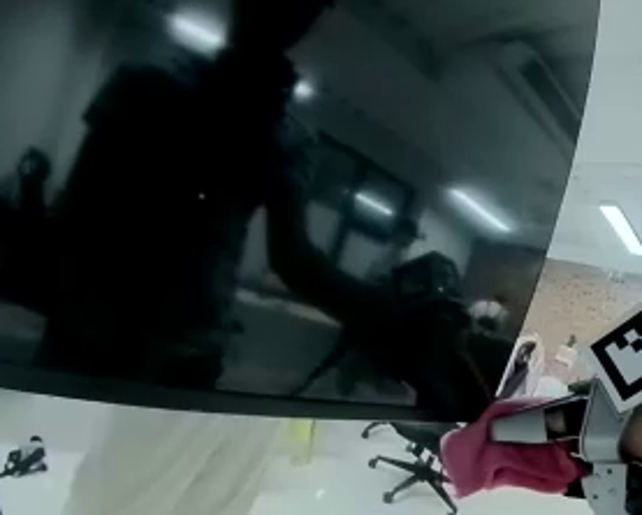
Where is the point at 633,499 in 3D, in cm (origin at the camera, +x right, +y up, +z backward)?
(21.3, -15.3, -14.7)

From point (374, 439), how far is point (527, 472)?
2.572m

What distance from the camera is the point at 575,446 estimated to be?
212 millimetres

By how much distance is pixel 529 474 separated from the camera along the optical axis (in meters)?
0.234

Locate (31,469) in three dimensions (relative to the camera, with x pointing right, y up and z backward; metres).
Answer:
(-1.049, -0.688, -0.894)

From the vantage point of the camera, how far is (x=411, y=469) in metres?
1.931

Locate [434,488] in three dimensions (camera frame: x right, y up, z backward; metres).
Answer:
(0.704, -1.405, -1.784)

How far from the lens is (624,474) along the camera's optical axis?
0.157 meters

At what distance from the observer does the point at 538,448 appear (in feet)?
0.774

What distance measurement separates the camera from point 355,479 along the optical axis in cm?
181.4

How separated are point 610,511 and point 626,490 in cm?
2.5

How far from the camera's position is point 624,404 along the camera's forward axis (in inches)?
6.46

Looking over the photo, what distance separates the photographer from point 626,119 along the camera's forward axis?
76.93 inches

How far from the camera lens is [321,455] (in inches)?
78.21
